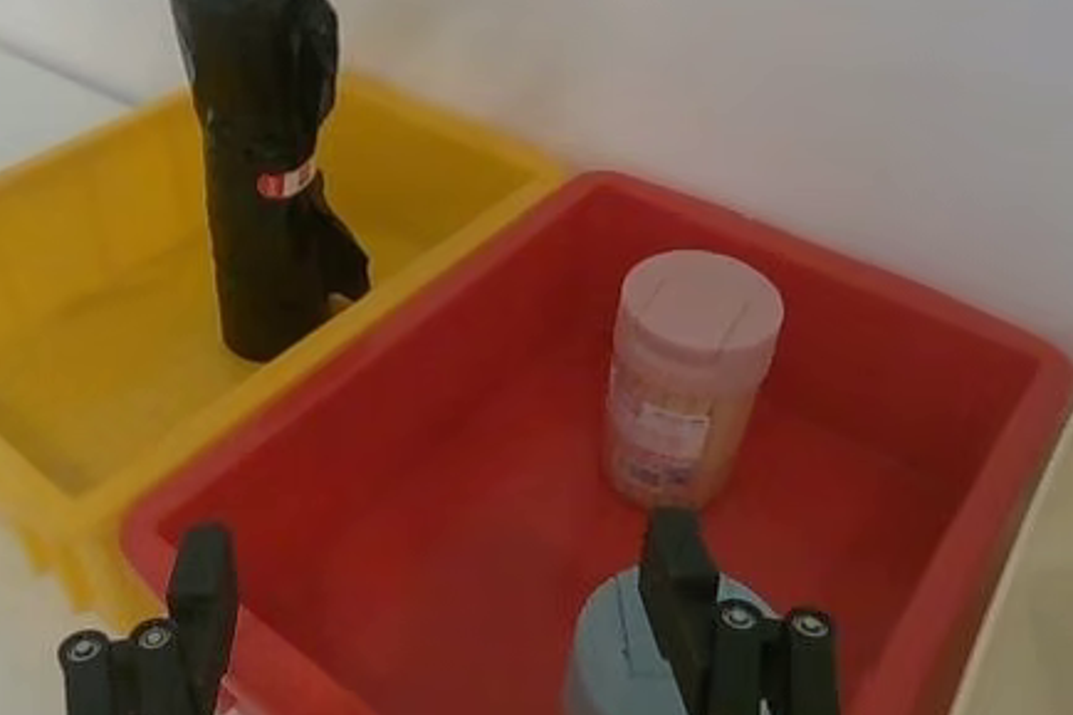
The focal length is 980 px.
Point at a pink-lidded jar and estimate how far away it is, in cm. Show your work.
Pixel: (700, 315)
Opposite edges: (612, 369), (756, 391)
Size in the image = sqrt((756 - 612)^2 + (391 - 369)^2) = 146 px
True size: about 4.4 cm
Distance = focal length * true size / size in the image = 980 * 4.4 / 146 = 29.5 cm
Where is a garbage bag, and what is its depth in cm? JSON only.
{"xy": [255, 23], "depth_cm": 29.8}
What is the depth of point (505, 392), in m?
0.38
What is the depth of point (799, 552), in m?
0.32
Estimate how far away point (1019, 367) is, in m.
0.30
